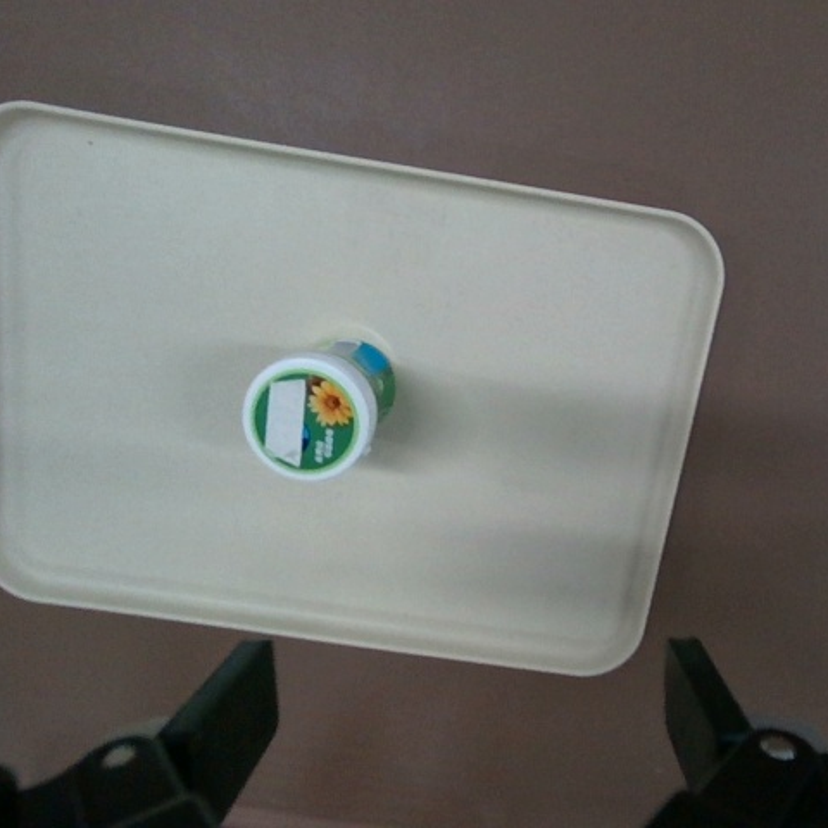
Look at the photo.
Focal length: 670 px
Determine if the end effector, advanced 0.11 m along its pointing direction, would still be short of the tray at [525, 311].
yep
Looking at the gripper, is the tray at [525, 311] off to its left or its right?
right
